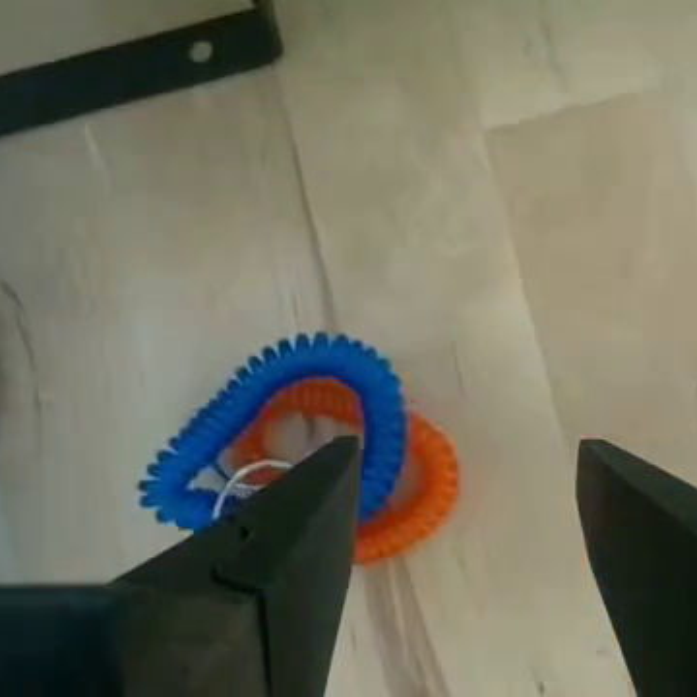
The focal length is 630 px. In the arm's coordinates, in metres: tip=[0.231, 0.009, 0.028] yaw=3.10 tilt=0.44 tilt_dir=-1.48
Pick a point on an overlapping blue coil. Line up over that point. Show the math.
Overlapping blue coil: pixel (272, 436)
Going straight down, the gripper lands at: (477, 443)
Error right in the image ≈ -0.050 m
Error up in the image ≈ 0.002 m
Image right, in the arm's axes = (cos(yaw), sin(yaw)) = (cos(3.10), sin(3.10)) = (-0.999, 0.042)
Image up, in the arm's axes = (-sin(yaw), cos(yaw)) = (-0.042, -0.999)
Move = error right × image right + error up × image up = -0.050 × (-0.999, 0.042) + 0.002 × (-0.042, -0.999) = (0.050, -0.004) m
Target = tip + move = (0.231, 0.009) + (0.050, -0.004) = (0.281, 0.005) m
Length of the move = √(0.050² + (-0.004)²) = 0.050 m
Lined up before the move (within 0.02 m)? 0.050 ≥ 0.02, so no
